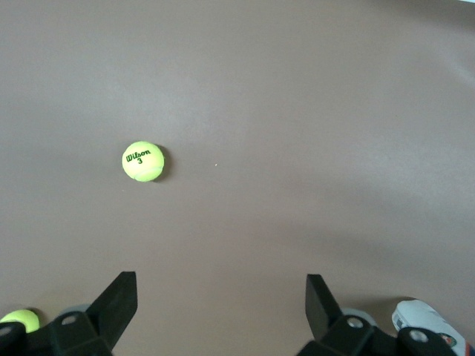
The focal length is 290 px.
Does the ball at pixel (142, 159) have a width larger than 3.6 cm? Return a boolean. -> true
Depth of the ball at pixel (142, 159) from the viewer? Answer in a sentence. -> The depth of the ball at pixel (142, 159) is 18.4 in.
